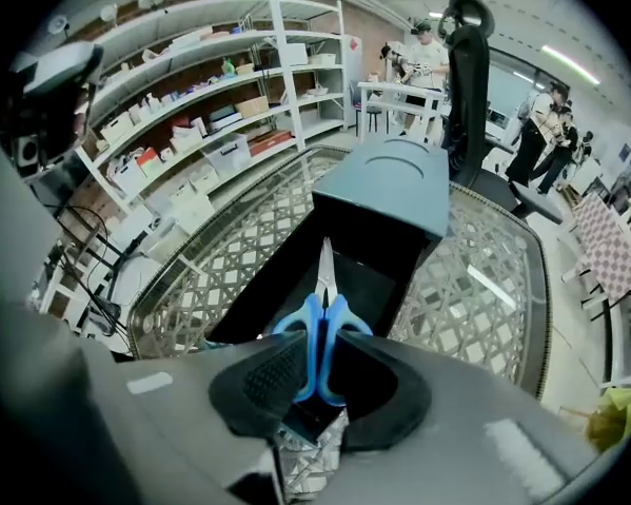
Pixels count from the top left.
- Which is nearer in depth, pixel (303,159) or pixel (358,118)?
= pixel (303,159)
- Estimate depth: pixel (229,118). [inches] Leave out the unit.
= 44.1
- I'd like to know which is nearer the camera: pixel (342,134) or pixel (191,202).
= pixel (191,202)
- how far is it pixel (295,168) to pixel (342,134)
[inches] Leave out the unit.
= 93.0
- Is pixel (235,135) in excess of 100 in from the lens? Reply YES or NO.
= NO
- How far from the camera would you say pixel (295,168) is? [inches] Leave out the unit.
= 14.2
